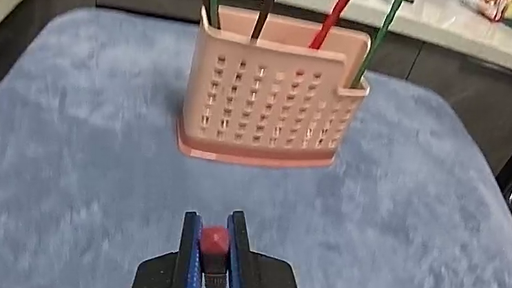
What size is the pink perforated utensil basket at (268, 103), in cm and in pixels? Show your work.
Actual span ≈ 16.1 cm
Edge pixels: (261, 165), (291, 18)
Apparent span = sqrt((291 - 261)^2 + (165 - 18)^2) = 150 px
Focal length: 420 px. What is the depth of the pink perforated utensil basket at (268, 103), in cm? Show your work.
Depth = focal length * actual span / apparent span = 420 * 16.1 / 150 = 45.1 cm
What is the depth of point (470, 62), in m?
0.885
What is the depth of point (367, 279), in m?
0.365
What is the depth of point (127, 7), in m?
0.827
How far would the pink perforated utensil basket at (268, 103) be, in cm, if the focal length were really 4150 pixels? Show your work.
Depth = focal length * actual span / apparent span = 4150 * 16.1 / 150 = 445.4 cm
